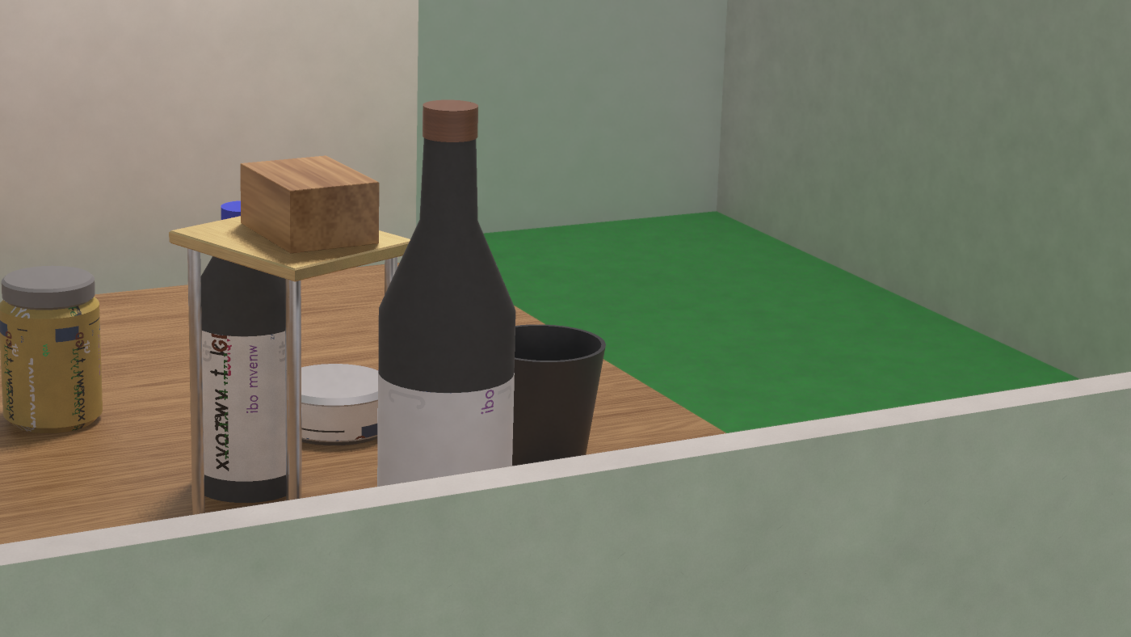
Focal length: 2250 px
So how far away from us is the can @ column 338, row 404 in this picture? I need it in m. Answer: 1.56
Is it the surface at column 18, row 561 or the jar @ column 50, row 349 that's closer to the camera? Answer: surface at column 18, row 561
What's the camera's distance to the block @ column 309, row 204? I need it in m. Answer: 1.31
